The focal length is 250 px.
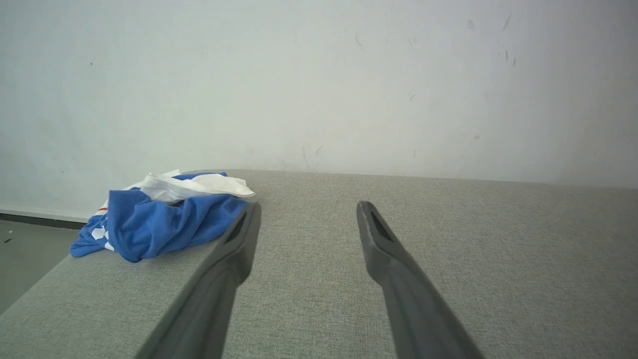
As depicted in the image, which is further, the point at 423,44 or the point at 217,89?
the point at 217,89

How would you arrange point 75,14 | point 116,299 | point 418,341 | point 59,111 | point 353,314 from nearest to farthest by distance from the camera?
point 418,341
point 353,314
point 116,299
point 75,14
point 59,111

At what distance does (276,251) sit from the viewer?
28.9cm

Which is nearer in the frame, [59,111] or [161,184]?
[161,184]

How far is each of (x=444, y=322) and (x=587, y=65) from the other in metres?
0.65

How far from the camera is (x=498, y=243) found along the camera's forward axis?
284 mm

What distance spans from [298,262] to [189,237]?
0.424 ft

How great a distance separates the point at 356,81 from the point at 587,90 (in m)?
0.45

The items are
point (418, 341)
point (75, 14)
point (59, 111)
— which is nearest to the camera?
point (418, 341)

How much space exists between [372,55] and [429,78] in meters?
0.12

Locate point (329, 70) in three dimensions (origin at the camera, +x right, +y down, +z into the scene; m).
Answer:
(0.026, -0.213, 0.506)

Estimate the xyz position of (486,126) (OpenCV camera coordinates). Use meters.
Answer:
(0.360, -0.099, 0.512)

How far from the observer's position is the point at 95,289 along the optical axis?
0.855 ft

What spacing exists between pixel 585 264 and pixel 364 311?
251 millimetres

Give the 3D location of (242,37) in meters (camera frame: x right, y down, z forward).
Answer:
(-0.152, -0.280, 0.499)

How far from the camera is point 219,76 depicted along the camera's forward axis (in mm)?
546

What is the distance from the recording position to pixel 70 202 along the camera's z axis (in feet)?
2.74

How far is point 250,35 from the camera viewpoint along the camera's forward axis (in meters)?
0.49

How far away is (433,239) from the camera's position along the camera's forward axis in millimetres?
293

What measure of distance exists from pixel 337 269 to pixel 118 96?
688mm

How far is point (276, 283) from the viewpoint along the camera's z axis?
250 mm

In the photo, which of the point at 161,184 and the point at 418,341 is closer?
the point at 418,341

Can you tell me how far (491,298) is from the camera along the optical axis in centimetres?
22.4
